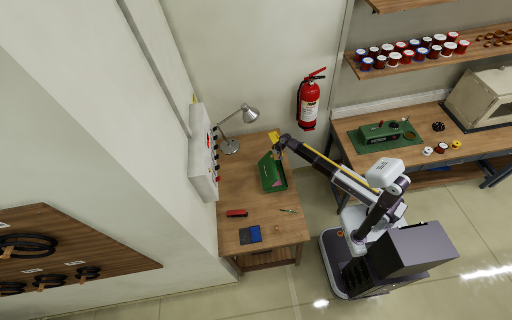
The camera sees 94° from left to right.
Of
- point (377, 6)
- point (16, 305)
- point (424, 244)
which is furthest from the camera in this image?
point (16, 305)

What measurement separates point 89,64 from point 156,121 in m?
0.36

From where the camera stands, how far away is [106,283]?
1.54 metres

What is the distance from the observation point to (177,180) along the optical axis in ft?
3.39

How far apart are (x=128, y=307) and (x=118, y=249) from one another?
1.58 metres

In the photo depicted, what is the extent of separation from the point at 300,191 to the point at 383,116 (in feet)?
3.68

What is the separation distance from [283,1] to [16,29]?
127.1cm

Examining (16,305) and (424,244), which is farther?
(16,305)

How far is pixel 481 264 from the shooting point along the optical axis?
2.10m

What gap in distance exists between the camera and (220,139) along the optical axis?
6.924ft

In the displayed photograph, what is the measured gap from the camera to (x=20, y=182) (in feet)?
2.04

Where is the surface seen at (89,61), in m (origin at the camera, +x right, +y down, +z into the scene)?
(-0.395, -0.234, 0.572)

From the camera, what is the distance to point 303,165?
271.7 cm

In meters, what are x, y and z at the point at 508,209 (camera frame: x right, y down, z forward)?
(2.449, 0.480, 2.337)

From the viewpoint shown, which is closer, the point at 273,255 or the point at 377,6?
the point at 377,6

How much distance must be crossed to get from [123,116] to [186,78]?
0.96 metres

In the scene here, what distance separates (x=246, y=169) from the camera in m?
1.90

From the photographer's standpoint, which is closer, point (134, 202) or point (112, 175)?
point (112, 175)

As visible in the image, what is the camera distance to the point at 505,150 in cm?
184.5

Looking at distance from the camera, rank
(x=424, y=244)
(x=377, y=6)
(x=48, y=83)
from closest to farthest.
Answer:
(x=48, y=83) < (x=424, y=244) < (x=377, y=6)

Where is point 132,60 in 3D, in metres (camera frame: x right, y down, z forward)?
(-0.413, -0.333, 0.807)

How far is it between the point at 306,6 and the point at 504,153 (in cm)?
191.8

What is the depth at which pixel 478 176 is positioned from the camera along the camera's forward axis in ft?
7.85
